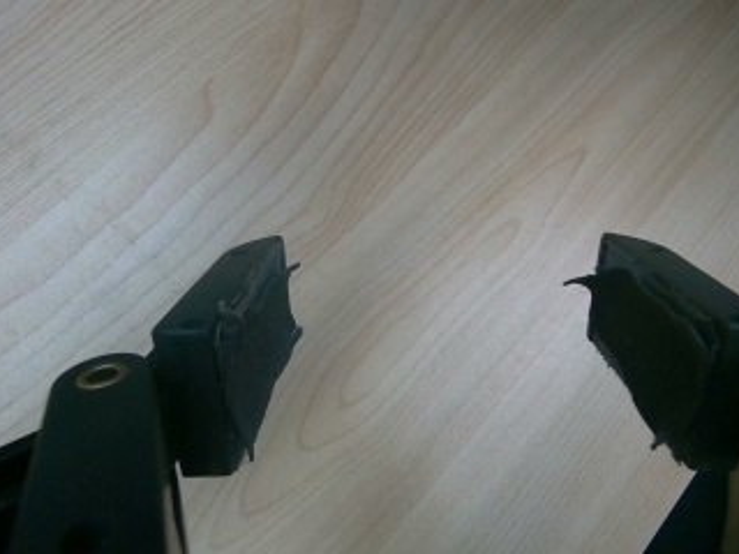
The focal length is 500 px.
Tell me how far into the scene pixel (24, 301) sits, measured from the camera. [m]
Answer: 0.191 meters
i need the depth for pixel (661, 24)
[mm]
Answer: 234 millimeters
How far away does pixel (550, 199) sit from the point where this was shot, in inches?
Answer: 8.4 inches
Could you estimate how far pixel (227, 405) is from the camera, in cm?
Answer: 7.7 centimeters
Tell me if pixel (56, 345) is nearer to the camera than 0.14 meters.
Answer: no
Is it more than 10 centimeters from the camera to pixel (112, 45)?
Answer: yes
